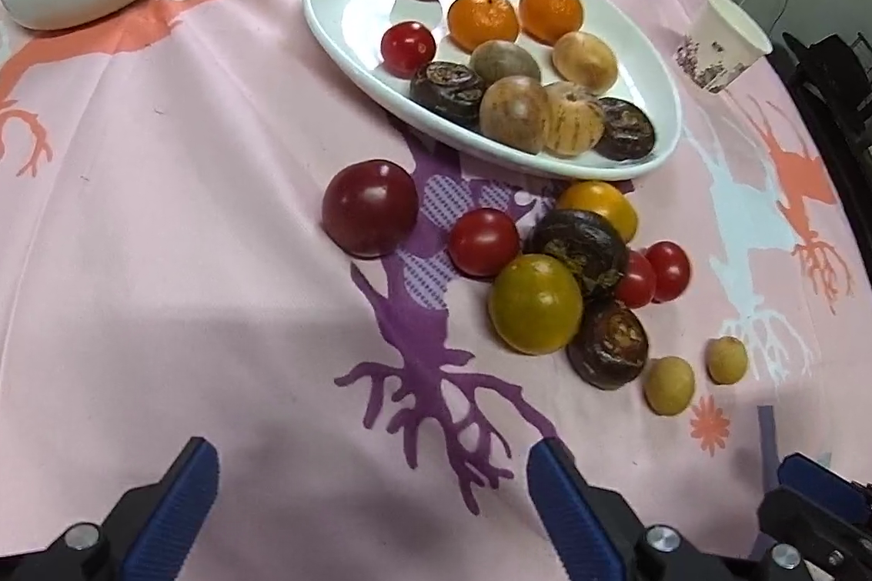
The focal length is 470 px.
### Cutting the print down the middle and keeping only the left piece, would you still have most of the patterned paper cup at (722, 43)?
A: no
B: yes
A

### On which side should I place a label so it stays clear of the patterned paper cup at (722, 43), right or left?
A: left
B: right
A

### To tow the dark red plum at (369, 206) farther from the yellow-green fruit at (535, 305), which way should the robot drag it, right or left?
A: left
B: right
A

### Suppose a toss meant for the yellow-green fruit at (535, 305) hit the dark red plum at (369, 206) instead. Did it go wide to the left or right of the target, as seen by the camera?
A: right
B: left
B

